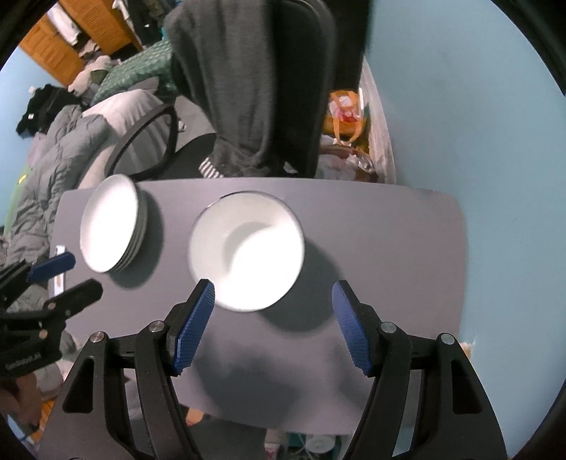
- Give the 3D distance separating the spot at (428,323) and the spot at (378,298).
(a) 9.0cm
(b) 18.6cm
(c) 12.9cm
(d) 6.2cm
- (a) 9.0cm
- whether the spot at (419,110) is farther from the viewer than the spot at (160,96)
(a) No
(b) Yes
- (a) No
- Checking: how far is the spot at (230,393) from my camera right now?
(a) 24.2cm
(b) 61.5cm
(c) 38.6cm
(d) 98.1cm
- (a) 24.2cm
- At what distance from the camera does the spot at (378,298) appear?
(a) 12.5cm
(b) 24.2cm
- (b) 24.2cm
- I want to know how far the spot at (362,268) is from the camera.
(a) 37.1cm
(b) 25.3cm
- (b) 25.3cm
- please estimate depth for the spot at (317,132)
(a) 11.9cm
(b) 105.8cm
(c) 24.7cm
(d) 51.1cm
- (c) 24.7cm
